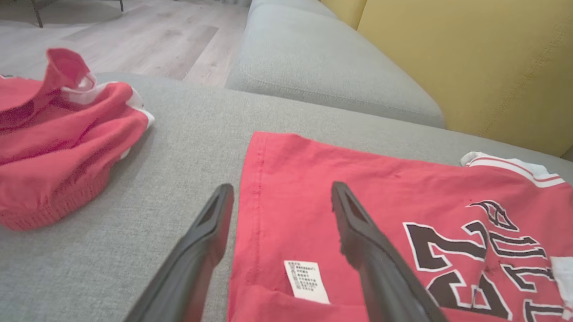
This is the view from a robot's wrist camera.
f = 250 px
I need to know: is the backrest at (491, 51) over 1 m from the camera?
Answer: no
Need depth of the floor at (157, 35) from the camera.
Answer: Its depth is about 1.647 m.
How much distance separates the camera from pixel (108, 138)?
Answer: It's about 0.184 m away.
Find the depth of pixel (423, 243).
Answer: Estimated at 0.207 m.
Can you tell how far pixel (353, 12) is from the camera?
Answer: Approximately 1.515 m.
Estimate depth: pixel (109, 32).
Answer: About 1.512 m.
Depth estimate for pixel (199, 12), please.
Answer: Its depth is about 2.406 m.
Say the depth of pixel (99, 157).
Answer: Maybe 0.178 m.
